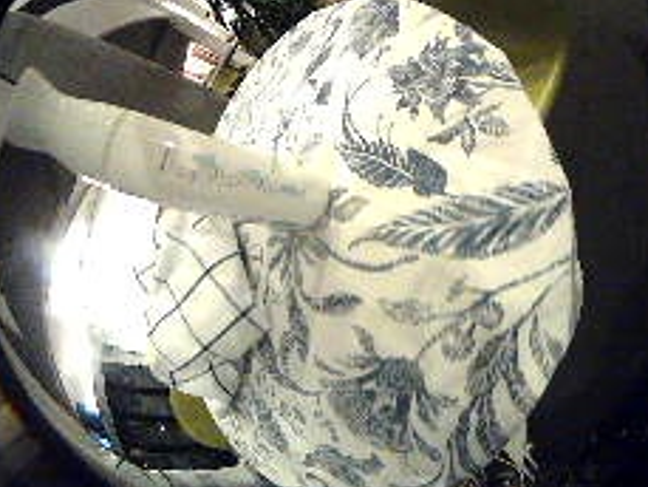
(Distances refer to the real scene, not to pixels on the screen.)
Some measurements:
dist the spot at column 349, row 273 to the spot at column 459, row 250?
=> About 7.6 cm, straight-line.
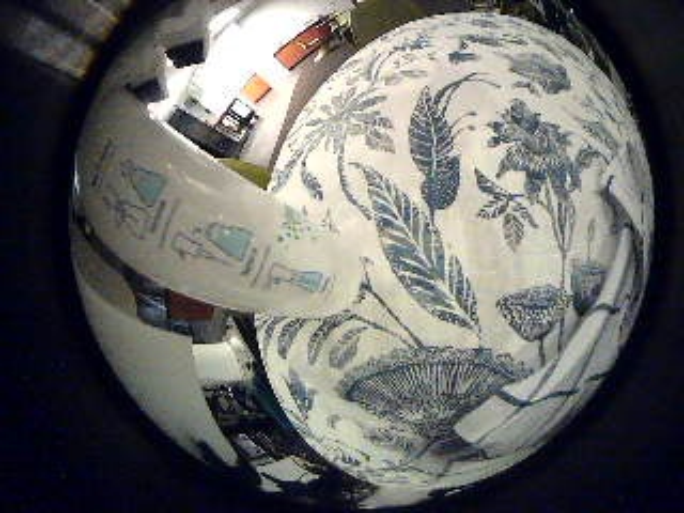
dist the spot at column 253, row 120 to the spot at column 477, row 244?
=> About 457.7 cm, straight-line.
